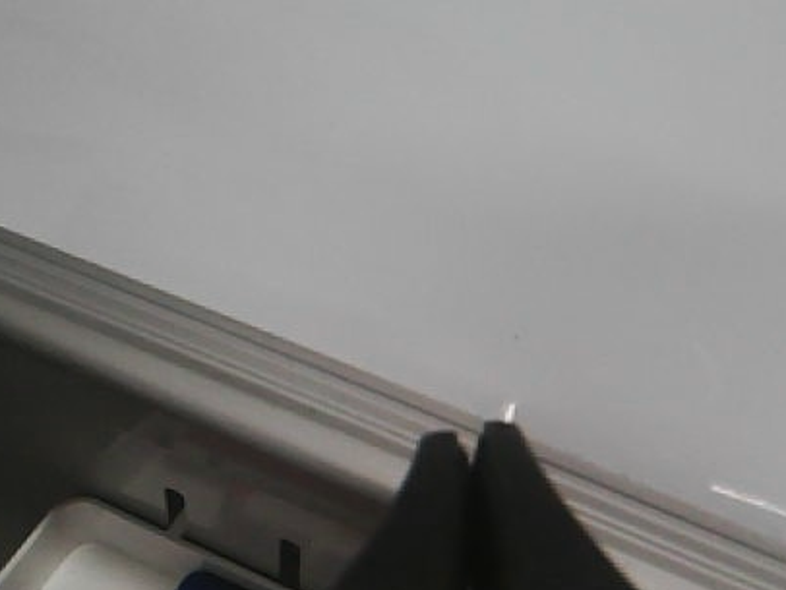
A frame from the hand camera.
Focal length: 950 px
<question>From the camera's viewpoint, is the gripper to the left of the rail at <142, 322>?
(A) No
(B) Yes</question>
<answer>A</answer>
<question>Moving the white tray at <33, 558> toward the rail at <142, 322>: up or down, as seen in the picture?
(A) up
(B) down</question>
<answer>A</answer>
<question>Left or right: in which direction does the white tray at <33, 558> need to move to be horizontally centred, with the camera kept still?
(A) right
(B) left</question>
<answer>A</answer>
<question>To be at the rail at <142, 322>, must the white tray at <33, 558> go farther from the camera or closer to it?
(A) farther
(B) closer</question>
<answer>B</answer>
